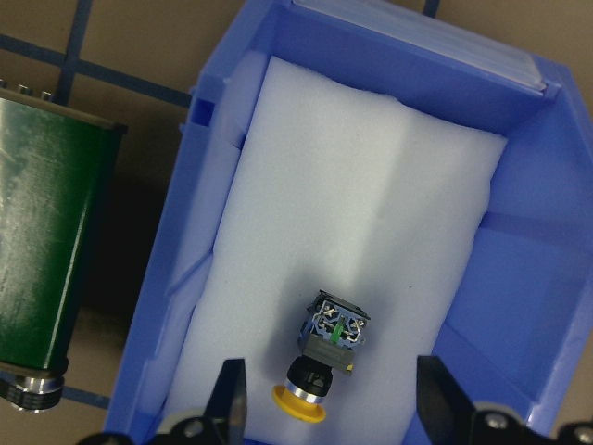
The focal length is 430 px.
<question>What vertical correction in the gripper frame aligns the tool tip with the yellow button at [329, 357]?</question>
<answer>The up/down offset of the yellow button at [329, 357] from the tool axis, in gripper coordinates, is 0.04 m down.</answer>
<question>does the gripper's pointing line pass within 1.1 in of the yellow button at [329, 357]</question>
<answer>No.</answer>
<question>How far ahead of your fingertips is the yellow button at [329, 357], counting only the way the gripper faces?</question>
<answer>For the fingertips to be even with the yellow button at [329, 357], the arm must advance 0.11 m.</answer>
